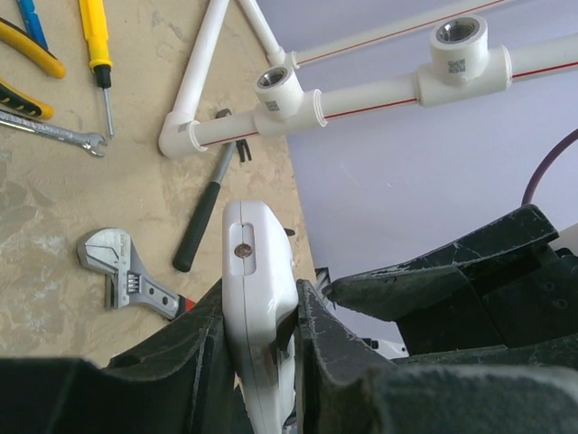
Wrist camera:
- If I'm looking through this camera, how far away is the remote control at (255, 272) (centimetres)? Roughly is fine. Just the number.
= 11
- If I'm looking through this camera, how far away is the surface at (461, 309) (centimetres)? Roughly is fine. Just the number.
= 21
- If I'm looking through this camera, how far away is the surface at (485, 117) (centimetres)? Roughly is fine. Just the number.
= 68
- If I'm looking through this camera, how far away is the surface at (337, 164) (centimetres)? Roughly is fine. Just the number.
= 79
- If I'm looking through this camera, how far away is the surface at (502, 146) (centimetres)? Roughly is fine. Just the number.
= 68
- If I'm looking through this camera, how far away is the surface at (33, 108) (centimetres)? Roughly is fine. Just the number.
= 28
